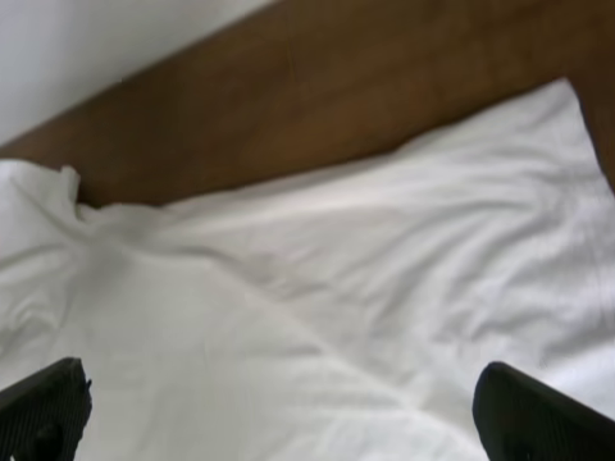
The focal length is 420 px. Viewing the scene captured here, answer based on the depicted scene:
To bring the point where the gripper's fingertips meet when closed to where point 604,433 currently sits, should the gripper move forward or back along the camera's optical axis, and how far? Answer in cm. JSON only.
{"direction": "back", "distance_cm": 3.0}

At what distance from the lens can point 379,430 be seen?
308 millimetres

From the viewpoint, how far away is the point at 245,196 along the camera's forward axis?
362 millimetres

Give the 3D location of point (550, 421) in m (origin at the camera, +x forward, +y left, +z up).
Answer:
(0.073, -0.041, -0.033)

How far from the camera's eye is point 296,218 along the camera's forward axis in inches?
13.62

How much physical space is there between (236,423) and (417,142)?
27.1 centimetres

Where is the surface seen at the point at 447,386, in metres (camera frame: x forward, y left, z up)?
(0.296, -0.097, -0.109)

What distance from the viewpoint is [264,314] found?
347 mm

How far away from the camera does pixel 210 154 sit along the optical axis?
380 mm

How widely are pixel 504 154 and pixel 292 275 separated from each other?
0.180m

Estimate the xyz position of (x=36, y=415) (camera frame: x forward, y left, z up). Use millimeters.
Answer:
(72, 49, -34)

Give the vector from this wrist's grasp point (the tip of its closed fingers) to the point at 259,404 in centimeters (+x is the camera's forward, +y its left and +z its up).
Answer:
(24.7, 3.4, -10.9)

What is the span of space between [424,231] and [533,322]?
0.092 meters

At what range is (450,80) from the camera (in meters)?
0.315

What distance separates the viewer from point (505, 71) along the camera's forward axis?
0.991 feet

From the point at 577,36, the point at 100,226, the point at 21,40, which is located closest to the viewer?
the point at 577,36

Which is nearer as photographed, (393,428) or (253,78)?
(393,428)

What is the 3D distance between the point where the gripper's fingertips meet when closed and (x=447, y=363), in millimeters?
235

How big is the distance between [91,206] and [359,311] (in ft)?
0.987

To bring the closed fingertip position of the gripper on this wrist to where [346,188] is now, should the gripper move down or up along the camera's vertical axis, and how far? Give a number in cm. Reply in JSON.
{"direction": "up", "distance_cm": 6.7}

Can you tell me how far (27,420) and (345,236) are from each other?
27.4 cm

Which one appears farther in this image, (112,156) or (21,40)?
(112,156)

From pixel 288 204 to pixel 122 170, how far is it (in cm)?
19.2

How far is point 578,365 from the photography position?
0.272 meters

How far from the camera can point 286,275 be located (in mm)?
345

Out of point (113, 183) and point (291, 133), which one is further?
point (113, 183)

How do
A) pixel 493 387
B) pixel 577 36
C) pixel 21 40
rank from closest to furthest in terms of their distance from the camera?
1. pixel 493 387
2. pixel 577 36
3. pixel 21 40
